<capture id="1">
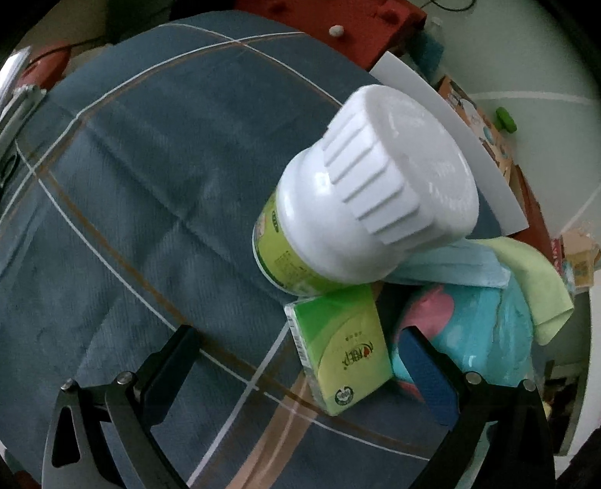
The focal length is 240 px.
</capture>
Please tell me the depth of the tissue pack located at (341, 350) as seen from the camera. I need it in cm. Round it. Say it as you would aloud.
eleven centimetres
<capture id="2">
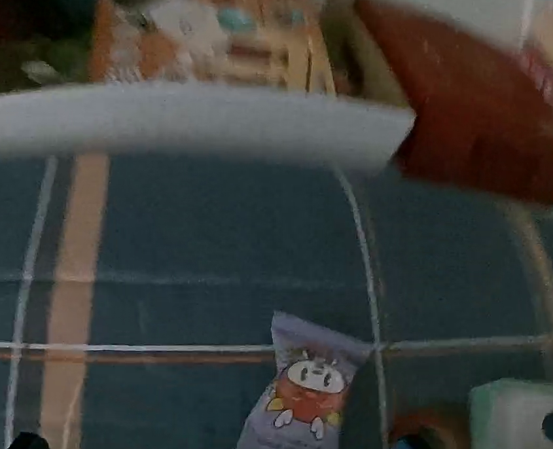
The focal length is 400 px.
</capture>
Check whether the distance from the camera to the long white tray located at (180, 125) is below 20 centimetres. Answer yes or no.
no
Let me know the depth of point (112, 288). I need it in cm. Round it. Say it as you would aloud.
twenty-four centimetres
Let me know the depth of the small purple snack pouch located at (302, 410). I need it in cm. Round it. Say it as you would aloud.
twenty-one centimetres
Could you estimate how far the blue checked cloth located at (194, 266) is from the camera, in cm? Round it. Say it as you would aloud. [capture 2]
twenty-six centimetres
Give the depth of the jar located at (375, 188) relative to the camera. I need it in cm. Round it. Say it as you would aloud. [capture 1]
five centimetres
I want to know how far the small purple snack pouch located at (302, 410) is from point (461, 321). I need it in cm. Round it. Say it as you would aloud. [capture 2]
seventeen centimetres
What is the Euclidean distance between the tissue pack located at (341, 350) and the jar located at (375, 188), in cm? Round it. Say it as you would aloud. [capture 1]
nine centimetres
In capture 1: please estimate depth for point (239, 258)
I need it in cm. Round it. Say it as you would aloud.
twelve centimetres
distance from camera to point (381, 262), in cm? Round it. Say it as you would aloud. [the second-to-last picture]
seven centimetres
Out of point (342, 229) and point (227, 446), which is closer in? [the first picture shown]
point (342, 229)
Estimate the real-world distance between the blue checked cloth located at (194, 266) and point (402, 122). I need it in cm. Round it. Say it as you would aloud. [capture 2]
twenty-four centimetres
